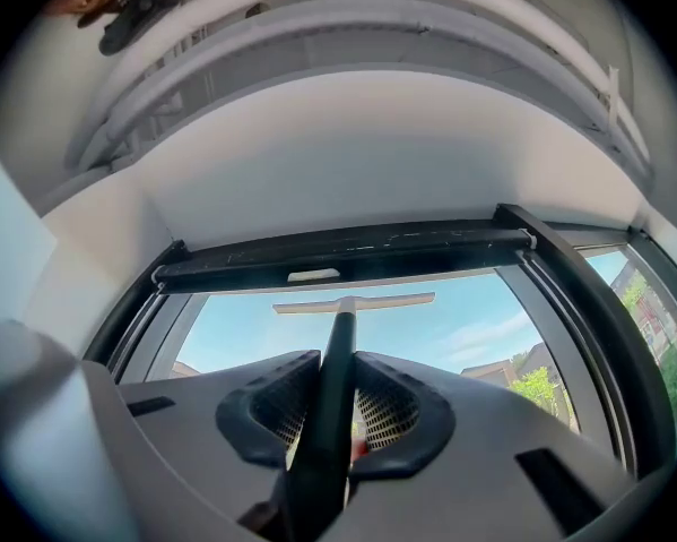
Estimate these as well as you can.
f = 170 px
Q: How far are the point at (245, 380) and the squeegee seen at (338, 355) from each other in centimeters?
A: 6.2 centimeters
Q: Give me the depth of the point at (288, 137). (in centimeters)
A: 25.2 centimeters
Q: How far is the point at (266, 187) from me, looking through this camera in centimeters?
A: 31.6 centimeters
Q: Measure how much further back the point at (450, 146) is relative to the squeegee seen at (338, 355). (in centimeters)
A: 14.1 centimeters
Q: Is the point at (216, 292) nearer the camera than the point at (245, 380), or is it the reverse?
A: The point at (245, 380)
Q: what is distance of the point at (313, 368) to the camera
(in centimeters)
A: 9.7 centimeters
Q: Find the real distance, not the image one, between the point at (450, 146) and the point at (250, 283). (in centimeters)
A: 44.8 centimeters
